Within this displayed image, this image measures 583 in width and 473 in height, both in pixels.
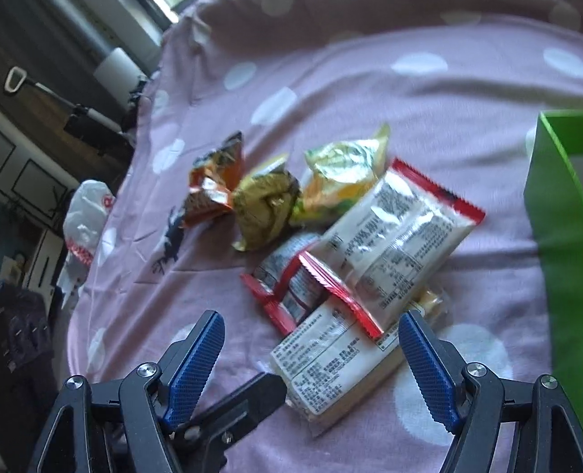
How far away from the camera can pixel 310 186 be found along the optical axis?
20.4 cm

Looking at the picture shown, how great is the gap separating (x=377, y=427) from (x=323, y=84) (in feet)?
1.12

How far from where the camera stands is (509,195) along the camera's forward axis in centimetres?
14.7

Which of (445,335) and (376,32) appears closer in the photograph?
(445,335)

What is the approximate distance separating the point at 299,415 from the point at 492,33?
18.67 inches

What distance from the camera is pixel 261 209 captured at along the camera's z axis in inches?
7.96

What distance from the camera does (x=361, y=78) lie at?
27.7cm

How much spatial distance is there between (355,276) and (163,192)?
31.8 centimetres

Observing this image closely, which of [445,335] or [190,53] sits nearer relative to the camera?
[445,335]

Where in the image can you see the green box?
(567, 247)

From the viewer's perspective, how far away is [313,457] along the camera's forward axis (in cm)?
12.7

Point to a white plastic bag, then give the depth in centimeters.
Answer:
[85,220], 64.8 centimeters

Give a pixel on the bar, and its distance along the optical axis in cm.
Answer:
(338, 364), 13.8 cm

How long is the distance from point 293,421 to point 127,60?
4.142 feet

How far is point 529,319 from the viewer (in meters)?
0.11

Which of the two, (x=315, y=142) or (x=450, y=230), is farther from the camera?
(x=315, y=142)

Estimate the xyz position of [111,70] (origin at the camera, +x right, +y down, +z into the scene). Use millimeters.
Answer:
(-729, -652, 781)

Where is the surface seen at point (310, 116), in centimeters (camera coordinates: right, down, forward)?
(2.0, -13.3, 28.7)

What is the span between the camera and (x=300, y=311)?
172 mm

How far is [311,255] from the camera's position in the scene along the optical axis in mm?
172
